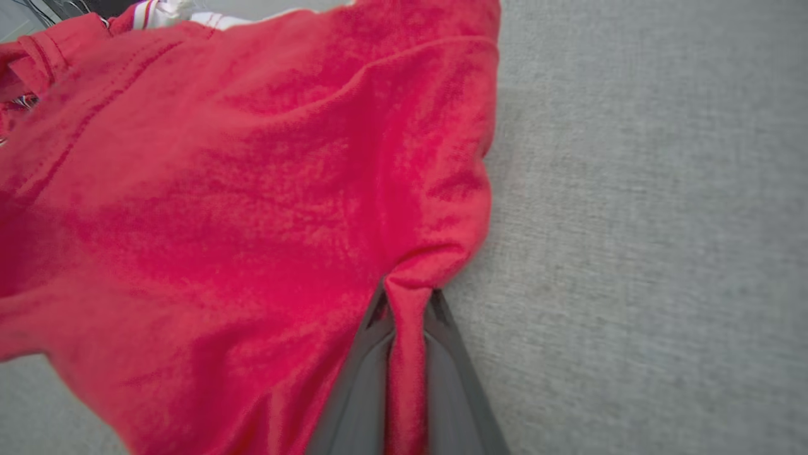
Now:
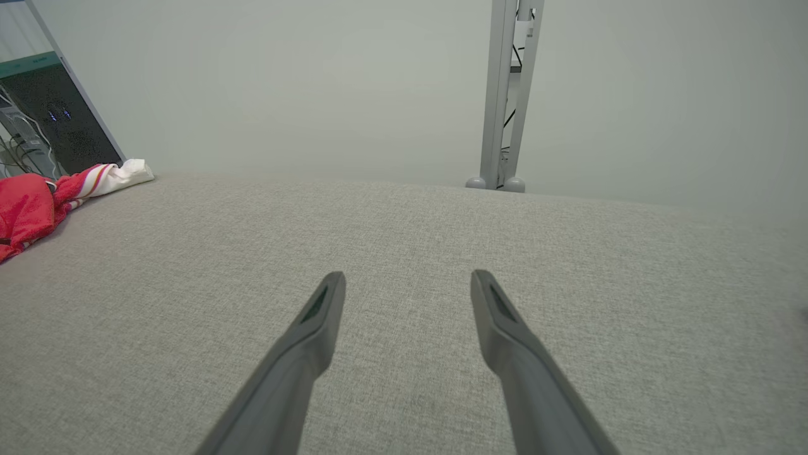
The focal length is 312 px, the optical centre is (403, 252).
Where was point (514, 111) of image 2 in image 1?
out of view
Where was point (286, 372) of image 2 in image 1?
on the gripper
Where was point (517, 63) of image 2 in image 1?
out of view
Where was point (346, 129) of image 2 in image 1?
out of view
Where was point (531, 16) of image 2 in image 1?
out of view
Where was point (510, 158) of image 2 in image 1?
out of view
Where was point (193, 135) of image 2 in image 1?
out of view
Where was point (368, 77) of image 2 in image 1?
out of view
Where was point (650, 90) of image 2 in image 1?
out of view
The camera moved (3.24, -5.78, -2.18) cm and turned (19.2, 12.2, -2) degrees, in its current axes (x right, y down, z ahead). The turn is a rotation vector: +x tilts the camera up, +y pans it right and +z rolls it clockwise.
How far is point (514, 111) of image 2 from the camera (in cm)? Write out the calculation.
In image 1: out of view, so can't triangulate
Depth ~ 53.2 cm
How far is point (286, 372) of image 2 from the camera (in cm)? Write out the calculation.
In image 1: it moves with the camera, so can't triangulate
Depth ~ 6.8 cm
